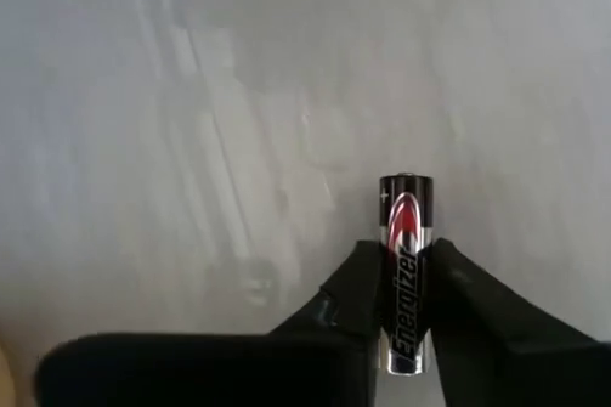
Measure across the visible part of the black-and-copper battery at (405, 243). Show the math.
Real size ~ 4.8 cm
Edge pixels: (405, 173), (405, 374)
Apparent size = 374 - 173 = 201 px
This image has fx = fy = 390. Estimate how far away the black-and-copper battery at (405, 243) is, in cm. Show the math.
Depth = focal length * real size / apparent size = 390 * 4.8 / 201 = 9.3 cm
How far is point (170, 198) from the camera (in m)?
0.110
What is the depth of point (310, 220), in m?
0.108
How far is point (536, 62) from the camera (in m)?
0.110
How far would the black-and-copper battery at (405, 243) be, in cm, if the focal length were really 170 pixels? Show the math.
Depth = focal length * real size / apparent size = 170 * 4.8 / 201 = 4.1 cm
